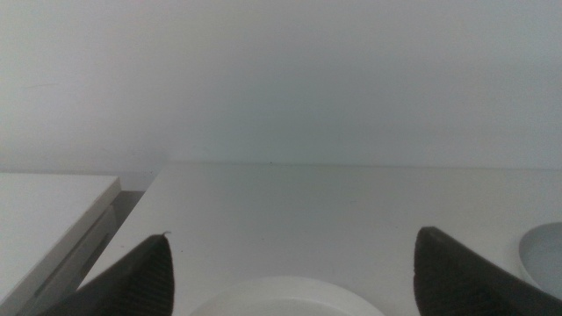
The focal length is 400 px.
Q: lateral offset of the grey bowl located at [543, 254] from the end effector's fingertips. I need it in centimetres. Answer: Right 28 cm.
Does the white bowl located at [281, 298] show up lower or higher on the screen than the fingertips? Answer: Lower.
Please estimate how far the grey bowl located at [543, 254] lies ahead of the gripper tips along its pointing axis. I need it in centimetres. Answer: 27 cm.
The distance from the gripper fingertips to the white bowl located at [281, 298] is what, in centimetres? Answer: 27 cm.
